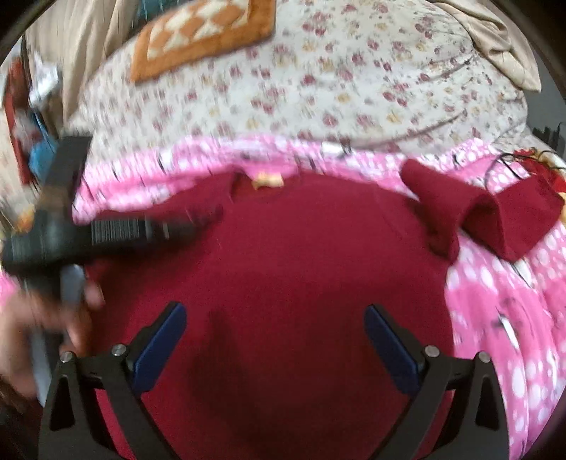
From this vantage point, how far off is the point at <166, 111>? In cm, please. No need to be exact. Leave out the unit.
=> 39
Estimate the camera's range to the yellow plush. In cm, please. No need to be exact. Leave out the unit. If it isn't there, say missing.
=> missing
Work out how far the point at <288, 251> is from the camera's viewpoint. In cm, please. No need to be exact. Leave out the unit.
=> 19
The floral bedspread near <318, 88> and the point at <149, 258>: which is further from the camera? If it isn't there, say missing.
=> floral bedspread near <318, 88>
